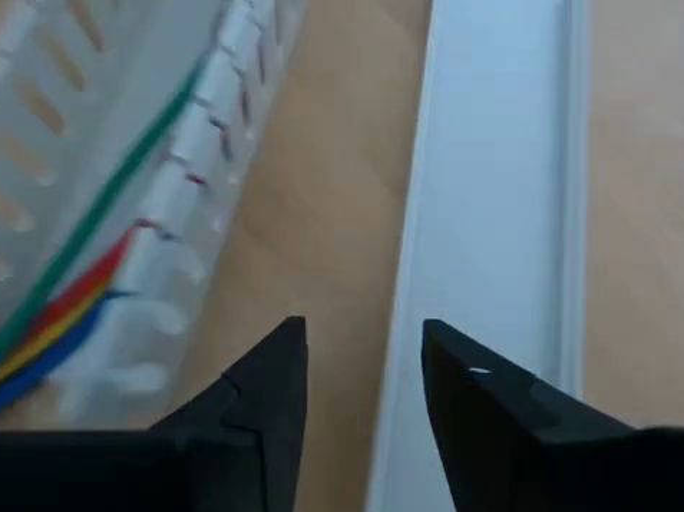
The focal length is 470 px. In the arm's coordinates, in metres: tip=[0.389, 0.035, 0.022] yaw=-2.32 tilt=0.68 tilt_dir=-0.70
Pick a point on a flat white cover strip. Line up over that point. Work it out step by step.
Flat white cover strip: pixel (483, 215)
Where the gripper would land: (354, 353)
Gap right in the picture ≈ 0.042 m
Gap up in the picture ≈ 0.042 m
Picture right, in the arm's axes = (cos(yaw), sin(yaw)) = (cos(-2.32), sin(-2.32)) = (-0.681, -0.732)
Picture up, in the arm's axes = (-sin(yaw), cos(yaw)) = (0.732, -0.681)
Move = gap right × picture right + gap up × picture up = 0.042 × (-0.681, -0.732) + 0.042 × (0.732, -0.681) = (0.002, -0.059) m
Target = tip + move = (0.389, 0.035) + (0.002, -0.059) = (0.391, -0.024) m
Distance to move = √(0.002² + (-0.059)²) = 0.059 m
Lined up before the move (within 0.02 m)? 0.059 ≥ 0.02, so no
